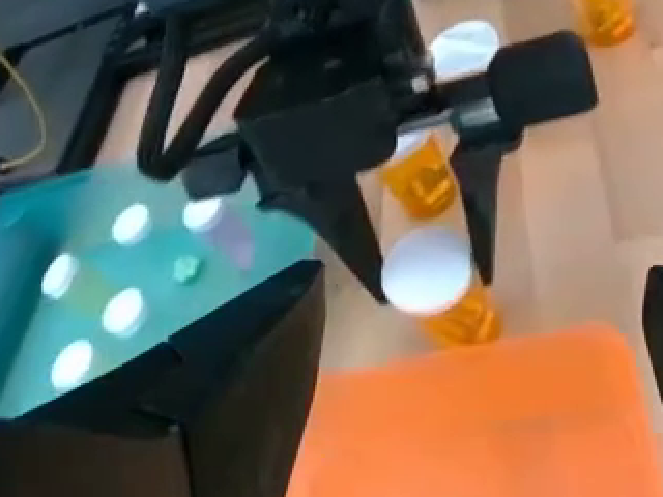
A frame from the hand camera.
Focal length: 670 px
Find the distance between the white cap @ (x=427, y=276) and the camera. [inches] 12.2 inches
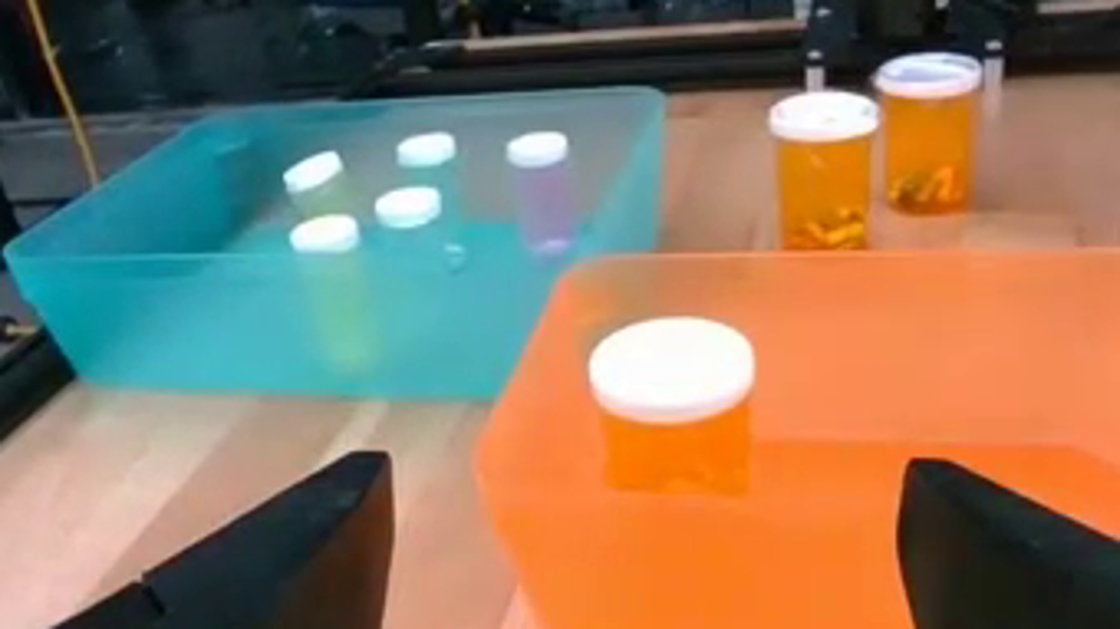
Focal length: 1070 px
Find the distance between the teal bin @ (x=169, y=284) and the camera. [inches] 16.7 inches
